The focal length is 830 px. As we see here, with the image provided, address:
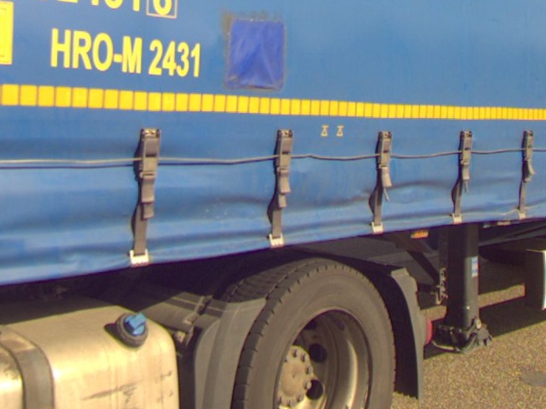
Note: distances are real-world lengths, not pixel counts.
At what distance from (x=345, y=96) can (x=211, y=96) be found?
1.69 feet

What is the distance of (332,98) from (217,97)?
0.58m

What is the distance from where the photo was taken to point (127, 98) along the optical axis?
238 cm

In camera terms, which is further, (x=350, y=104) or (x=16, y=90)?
(x=350, y=104)

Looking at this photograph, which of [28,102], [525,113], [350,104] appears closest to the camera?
[28,102]

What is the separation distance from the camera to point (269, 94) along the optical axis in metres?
2.74

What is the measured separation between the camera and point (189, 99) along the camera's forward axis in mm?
2515

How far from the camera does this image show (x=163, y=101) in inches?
96.5

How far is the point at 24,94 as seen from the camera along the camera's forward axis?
7.87 ft

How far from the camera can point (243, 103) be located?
10.3 feet

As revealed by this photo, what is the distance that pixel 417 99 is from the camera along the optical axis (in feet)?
11.2

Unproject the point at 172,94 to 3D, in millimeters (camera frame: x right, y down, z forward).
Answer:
(-308, -320, 2458)

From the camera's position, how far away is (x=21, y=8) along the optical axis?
87.9 inches

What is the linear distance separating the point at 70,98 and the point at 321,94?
0.99 m

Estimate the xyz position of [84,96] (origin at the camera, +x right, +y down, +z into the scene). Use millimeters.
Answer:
(-534, -293, 2280)

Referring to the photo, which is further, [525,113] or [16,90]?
[525,113]

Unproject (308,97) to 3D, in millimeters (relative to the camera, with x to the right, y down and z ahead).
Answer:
(112, -356, 2833)

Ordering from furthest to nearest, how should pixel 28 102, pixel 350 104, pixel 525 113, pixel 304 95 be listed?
pixel 525 113
pixel 350 104
pixel 304 95
pixel 28 102

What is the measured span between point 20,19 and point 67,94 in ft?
1.02

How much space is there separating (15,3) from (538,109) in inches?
116

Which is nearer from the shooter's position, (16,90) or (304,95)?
(16,90)

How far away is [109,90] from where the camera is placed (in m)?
2.34

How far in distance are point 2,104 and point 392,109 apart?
165 cm
